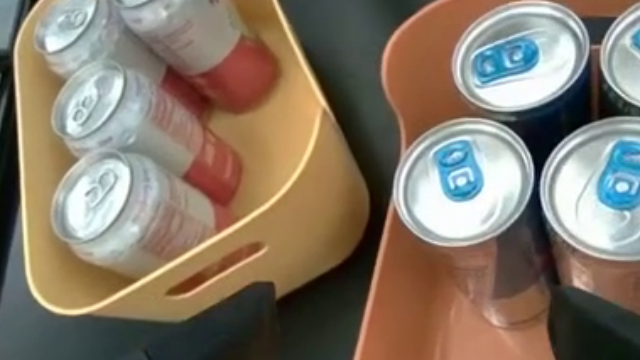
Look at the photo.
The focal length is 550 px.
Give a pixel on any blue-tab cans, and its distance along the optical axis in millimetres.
613,188, 171 mm

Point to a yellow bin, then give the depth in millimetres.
311,196, 272 mm

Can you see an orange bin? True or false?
true

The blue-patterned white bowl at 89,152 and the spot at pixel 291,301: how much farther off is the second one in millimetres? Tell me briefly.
I can't answer that: there isn't a blue-patterned white bowl in the photo.

